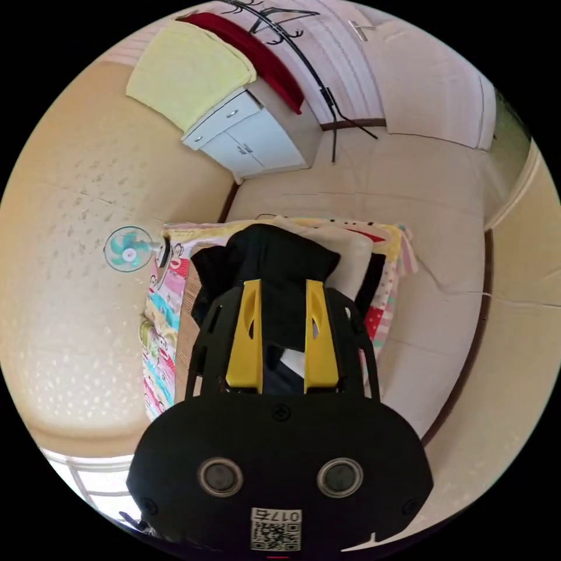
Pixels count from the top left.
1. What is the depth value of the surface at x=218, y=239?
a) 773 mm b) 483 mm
b
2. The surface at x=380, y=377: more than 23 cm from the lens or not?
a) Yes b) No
a
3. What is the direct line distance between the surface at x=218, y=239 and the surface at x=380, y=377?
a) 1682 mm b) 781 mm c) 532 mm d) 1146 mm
b
